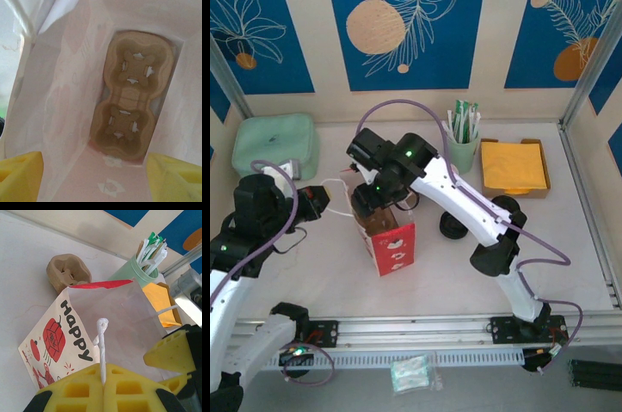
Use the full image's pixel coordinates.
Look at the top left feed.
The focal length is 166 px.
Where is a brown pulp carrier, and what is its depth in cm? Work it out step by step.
Position in the image: (135, 105)
Opposite edges: (118, 157), (145, 33)
Size in the image = √((145 - 118)² + (157 - 33)²) = 127 px
Real size ≈ 21.2 cm
Distance from the camera = focal length × real size / size in the image = 166 × 21.2 / 127 = 27.7 cm
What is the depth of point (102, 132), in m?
0.31
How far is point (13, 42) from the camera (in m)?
0.36
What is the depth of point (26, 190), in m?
0.07
